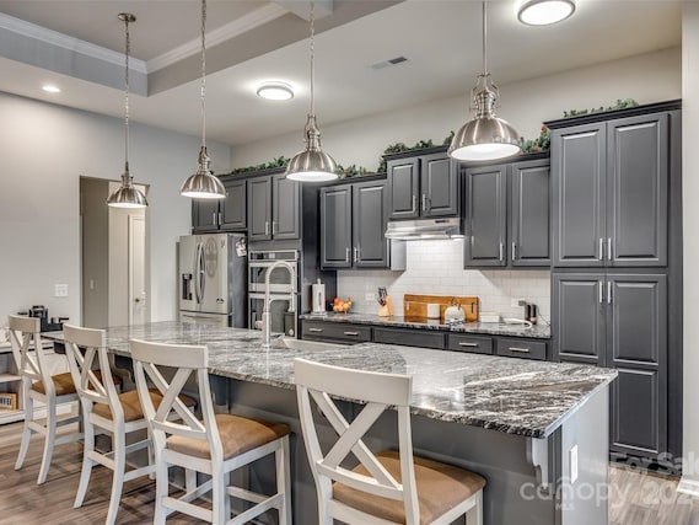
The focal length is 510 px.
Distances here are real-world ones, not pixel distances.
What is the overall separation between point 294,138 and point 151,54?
194 centimetres

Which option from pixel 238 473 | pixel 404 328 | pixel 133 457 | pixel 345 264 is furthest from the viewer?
pixel 345 264

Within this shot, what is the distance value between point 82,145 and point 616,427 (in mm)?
5338

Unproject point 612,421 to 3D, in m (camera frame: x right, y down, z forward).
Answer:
(1.78, 1.07, 3.45)

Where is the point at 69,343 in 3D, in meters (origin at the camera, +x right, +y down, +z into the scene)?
(-1.57, 0.45, 2.83)

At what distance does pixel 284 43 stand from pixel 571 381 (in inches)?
118

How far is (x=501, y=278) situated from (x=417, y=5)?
2.38m

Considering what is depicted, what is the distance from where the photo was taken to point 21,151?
4.73 m

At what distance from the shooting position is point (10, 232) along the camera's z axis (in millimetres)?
4669

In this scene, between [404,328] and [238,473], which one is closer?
[238,473]

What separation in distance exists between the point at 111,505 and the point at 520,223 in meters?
3.34

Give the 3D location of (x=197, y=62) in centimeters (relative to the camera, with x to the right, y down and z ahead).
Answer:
(-131, -172, 435)

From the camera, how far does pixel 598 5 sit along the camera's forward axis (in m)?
3.11

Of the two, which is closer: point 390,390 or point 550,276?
point 390,390

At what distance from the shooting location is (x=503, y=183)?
4.13 metres

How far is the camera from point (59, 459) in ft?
11.7

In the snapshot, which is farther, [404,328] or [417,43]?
[404,328]

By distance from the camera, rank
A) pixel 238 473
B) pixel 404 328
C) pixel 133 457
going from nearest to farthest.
pixel 238 473 < pixel 133 457 < pixel 404 328

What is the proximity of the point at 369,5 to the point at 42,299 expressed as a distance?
400 cm

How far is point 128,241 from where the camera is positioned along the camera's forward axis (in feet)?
24.1

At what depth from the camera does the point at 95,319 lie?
732 cm

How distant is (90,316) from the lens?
743 centimetres

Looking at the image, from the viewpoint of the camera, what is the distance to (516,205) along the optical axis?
13.3ft
